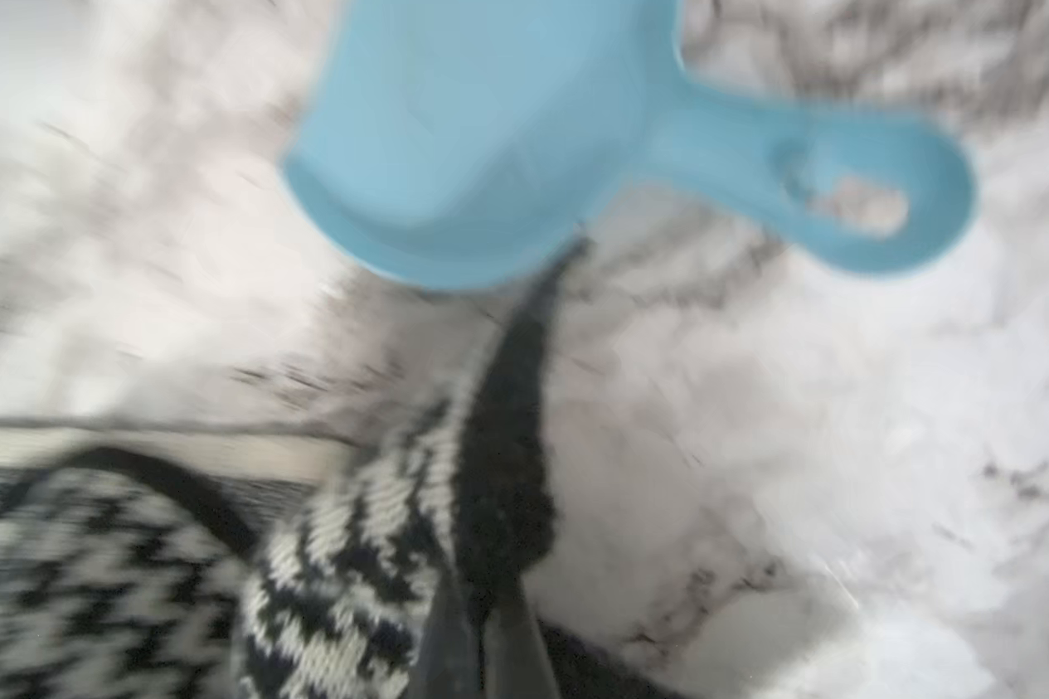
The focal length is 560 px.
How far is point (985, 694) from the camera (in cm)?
15.8
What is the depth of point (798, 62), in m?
0.173
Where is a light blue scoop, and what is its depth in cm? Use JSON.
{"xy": [507, 94], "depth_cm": 19.8}
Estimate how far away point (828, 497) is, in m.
0.170
